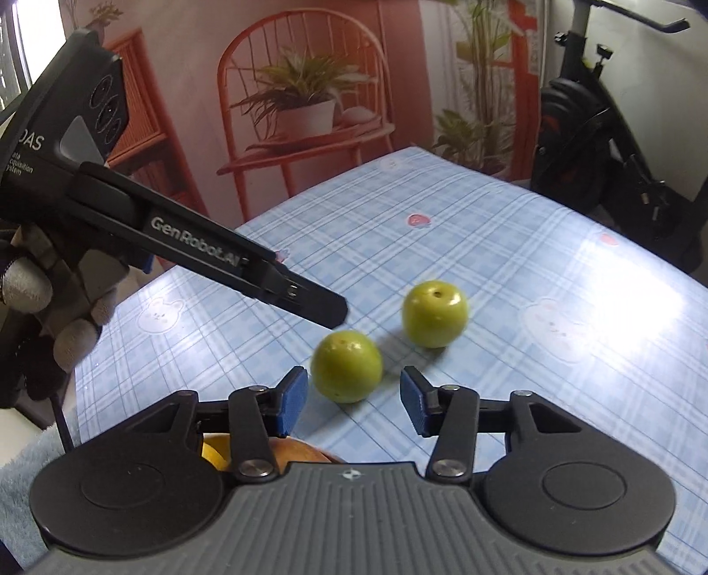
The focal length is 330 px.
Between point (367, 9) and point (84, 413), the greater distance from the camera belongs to point (367, 9).
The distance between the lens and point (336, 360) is 7 inches.
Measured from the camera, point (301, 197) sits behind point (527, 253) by 6 inches.
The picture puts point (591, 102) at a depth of 26 inches.
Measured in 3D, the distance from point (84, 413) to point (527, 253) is 17 inches.
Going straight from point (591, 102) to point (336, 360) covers 41 inches.
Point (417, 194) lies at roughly 15 inches from the camera.
